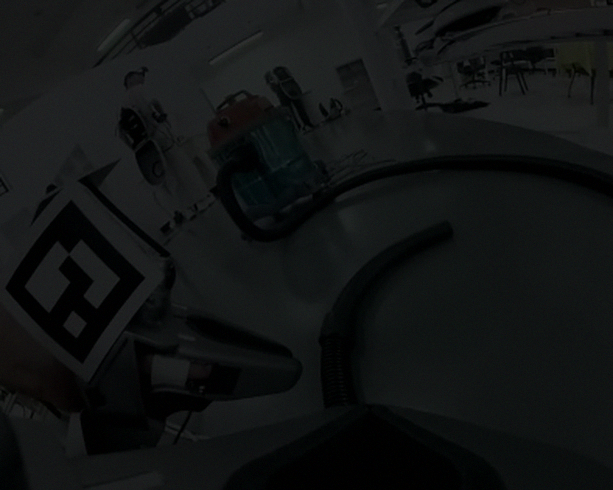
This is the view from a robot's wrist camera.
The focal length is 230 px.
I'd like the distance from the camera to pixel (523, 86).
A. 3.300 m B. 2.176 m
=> B
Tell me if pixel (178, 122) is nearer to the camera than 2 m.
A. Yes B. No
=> B
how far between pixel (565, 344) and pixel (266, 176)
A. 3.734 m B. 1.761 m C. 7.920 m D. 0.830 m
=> D
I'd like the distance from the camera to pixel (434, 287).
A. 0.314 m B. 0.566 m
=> A
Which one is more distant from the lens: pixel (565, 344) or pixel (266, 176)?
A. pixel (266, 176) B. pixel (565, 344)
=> A
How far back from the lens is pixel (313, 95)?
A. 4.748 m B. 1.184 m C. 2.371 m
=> A
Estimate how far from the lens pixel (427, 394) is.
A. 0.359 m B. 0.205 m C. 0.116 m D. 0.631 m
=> B
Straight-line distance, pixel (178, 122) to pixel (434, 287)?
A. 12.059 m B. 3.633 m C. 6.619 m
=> B
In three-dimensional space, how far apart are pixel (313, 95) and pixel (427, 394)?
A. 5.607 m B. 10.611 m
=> A
